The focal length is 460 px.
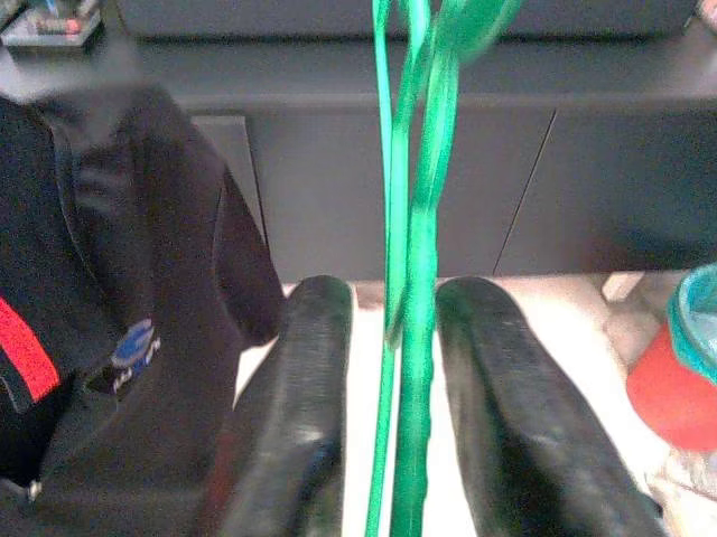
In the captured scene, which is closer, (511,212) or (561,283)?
(511,212)

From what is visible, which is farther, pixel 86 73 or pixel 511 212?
pixel 511 212

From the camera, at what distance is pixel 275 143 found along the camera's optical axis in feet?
1.783

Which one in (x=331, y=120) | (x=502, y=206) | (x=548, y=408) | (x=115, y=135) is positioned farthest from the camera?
(x=502, y=206)

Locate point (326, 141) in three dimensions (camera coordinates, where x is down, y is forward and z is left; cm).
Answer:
(-15.2, 54.8, 4.4)

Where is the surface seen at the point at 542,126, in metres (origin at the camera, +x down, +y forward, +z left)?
(-0.174, 0.560, -0.220)

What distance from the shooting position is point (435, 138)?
0.088 metres

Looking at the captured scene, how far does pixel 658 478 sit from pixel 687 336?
10.80 inches

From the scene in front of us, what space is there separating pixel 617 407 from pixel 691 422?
0.129 metres

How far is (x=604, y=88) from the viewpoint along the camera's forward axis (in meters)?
0.551

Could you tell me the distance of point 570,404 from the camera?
0.061 m

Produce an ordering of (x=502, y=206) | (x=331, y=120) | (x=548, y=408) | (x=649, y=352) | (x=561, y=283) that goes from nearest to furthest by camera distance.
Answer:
(x=548, y=408) < (x=331, y=120) < (x=502, y=206) < (x=649, y=352) < (x=561, y=283)

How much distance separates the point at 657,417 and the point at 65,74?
1061 mm

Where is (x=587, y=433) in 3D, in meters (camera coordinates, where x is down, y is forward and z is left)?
(0.021, 0.059, -0.029)

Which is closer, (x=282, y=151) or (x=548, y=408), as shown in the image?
(x=548, y=408)

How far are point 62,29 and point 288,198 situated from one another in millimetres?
352

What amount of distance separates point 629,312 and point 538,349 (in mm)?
1110

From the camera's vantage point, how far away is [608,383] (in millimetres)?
908

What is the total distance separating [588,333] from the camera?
980 millimetres

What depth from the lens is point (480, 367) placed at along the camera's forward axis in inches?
2.65

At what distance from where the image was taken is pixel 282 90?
20.14 inches

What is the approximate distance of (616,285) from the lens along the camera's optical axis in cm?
102.5

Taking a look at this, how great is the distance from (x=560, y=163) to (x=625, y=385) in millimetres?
546
